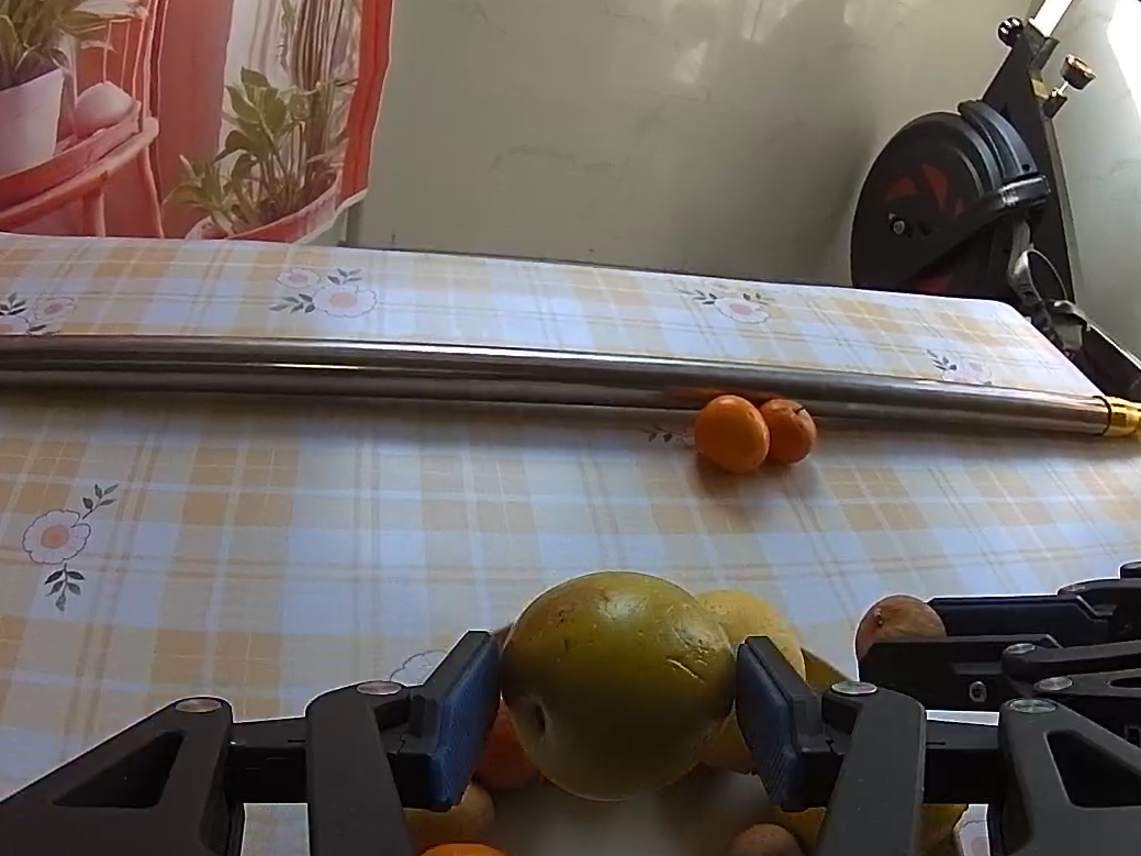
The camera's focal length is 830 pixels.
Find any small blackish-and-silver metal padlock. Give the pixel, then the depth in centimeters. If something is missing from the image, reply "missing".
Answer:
missing
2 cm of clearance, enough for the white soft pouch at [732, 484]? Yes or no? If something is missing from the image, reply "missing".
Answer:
missing
